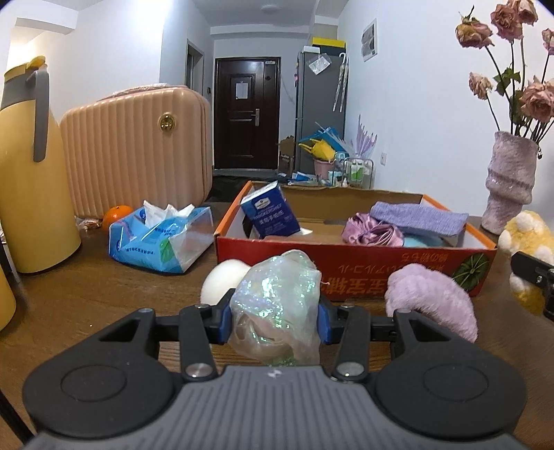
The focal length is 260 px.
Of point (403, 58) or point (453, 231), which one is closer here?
point (453, 231)

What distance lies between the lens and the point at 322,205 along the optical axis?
44.9 cm

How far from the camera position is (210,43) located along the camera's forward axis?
11.491 ft

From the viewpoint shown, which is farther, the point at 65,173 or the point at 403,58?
the point at 403,58

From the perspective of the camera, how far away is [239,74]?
393.2 centimetres

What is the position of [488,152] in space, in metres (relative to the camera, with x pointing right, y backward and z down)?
(0.776, -0.676, -0.288)

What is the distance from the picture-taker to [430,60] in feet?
3.071

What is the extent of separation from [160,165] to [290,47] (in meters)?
4.520

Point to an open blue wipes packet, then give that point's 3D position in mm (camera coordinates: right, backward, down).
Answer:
[159,239], at (-144, -298, 10)

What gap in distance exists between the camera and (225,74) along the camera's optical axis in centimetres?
392.9

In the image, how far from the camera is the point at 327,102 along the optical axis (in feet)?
8.629

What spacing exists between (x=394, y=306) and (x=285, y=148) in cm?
389.7

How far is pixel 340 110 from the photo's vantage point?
2665 mm

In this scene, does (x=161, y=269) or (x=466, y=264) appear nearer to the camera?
(x=466, y=264)

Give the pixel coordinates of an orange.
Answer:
(117,215)

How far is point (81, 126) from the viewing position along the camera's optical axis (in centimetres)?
34.1

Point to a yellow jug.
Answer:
(30, 166)

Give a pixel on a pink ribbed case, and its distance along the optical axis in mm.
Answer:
(138, 148), 371 mm

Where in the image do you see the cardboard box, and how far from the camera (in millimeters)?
(363, 273), 241 millimeters

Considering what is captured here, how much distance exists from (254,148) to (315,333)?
466.8 centimetres

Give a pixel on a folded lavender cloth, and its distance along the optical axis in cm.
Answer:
[418,216], 31.0 cm

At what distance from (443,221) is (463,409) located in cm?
30.3

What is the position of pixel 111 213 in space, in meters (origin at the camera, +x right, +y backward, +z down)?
(-0.260, -0.350, -0.028)
